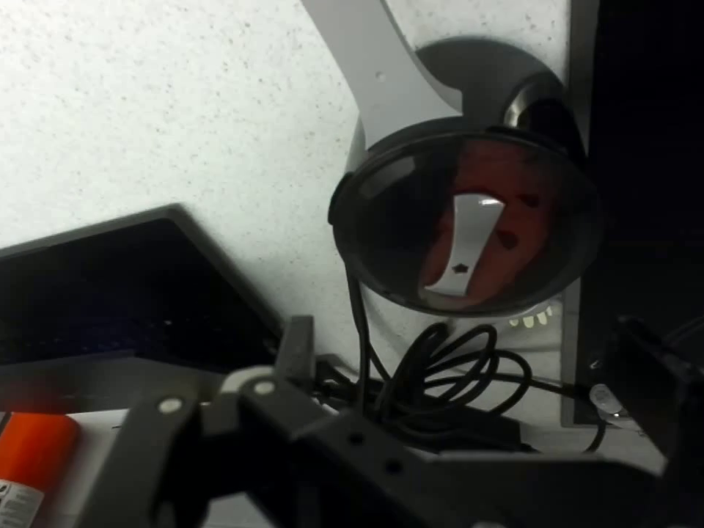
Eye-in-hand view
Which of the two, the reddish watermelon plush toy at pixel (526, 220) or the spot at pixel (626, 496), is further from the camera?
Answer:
The reddish watermelon plush toy at pixel (526, 220)
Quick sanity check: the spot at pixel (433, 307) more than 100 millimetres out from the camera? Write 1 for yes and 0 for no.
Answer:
1
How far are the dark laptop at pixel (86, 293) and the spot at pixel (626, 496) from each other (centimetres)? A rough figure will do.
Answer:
43 centimetres
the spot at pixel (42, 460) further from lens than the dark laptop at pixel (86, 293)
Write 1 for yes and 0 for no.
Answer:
1
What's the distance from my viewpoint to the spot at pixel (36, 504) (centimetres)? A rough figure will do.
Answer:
64 centimetres
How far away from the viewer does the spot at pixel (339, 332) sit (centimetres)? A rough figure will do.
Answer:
45 centimetres
